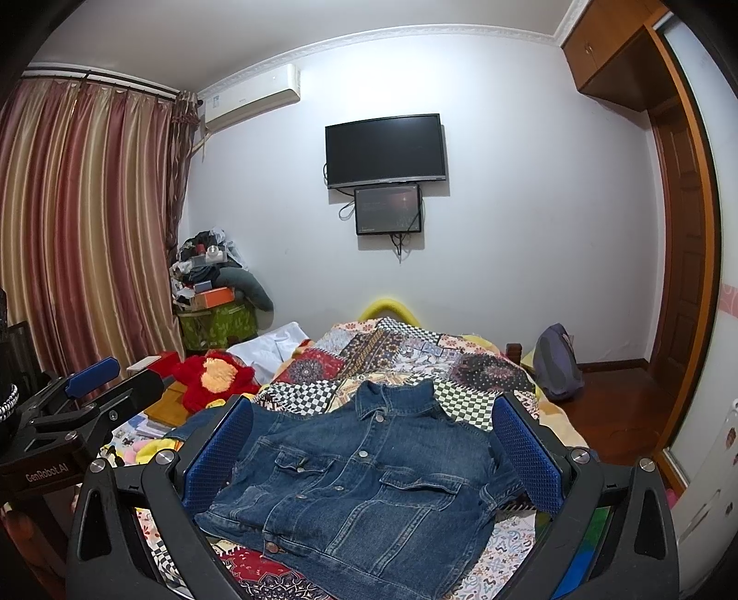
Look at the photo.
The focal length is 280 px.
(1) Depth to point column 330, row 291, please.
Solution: 1.92 m.
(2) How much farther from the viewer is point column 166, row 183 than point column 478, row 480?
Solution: The gap is 1.27 m.
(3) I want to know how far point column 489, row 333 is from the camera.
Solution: Point column 489, row 333 sits about 1.75 m away.
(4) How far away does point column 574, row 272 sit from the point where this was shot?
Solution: Roughly 1.51 m.
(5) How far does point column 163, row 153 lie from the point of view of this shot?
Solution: 1.54 m, roughly.
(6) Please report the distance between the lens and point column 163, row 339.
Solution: Estimated at 1.58 m.
